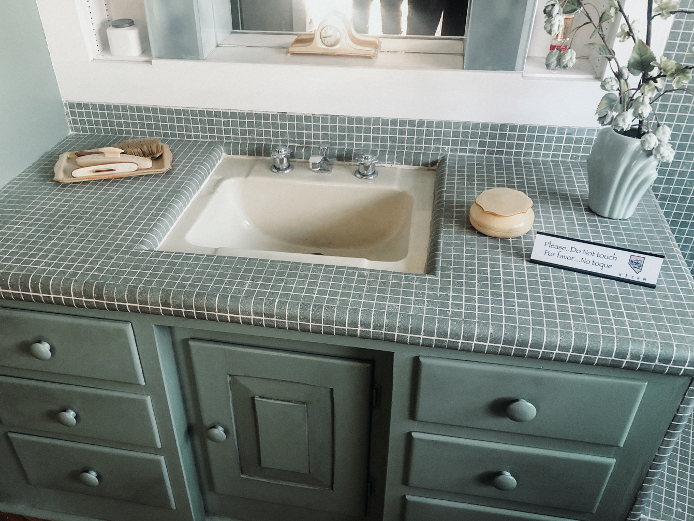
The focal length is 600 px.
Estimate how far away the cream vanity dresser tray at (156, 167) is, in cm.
145.3
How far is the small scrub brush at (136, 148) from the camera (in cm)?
149.1
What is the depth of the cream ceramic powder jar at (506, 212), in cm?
118.3
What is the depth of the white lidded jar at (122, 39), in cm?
153.5
